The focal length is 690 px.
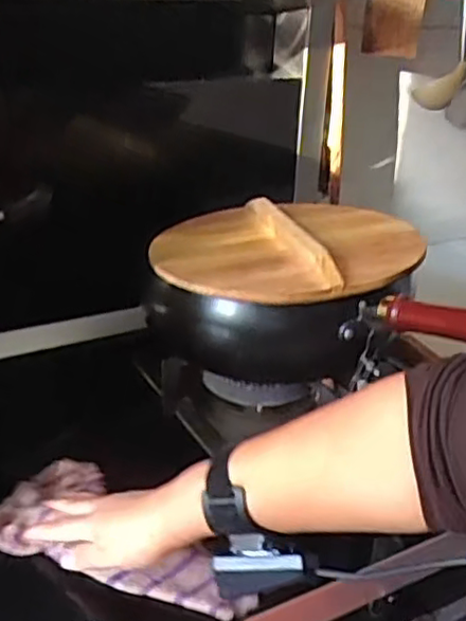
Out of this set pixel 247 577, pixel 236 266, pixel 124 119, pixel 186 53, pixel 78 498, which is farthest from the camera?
pixel 124 119

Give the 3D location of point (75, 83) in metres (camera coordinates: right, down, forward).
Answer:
(-0.248, -0.358, 1.102)

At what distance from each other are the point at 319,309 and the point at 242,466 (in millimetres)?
199

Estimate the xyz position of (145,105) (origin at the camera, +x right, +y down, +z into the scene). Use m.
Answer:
(-0.140, -0.329, 1.120)

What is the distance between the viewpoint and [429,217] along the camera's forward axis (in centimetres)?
130.1

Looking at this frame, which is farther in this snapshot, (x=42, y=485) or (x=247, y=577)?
(x=42, y=485)

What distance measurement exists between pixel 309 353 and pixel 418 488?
0.858 ft

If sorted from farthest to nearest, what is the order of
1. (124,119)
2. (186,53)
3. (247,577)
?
(124,119)
(186,53)
(247,577)

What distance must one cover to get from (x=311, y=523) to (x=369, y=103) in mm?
975

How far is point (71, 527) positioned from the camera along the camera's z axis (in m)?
0.56

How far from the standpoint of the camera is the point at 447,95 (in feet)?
3.65

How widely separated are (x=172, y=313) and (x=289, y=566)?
11.72 inches

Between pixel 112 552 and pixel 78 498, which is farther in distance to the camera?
pixel 78 498

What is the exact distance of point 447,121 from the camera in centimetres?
114.0

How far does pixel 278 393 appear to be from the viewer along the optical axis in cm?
74.9

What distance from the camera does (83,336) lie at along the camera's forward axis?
3.127ft

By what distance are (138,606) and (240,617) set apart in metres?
0.08

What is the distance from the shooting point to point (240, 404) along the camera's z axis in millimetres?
768

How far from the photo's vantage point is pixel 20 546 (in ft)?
1.93

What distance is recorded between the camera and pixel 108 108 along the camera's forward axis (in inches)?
44.74

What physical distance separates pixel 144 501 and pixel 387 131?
103.9cm

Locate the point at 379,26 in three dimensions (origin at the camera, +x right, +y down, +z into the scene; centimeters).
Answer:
(22.6, -43.6, 107.5)
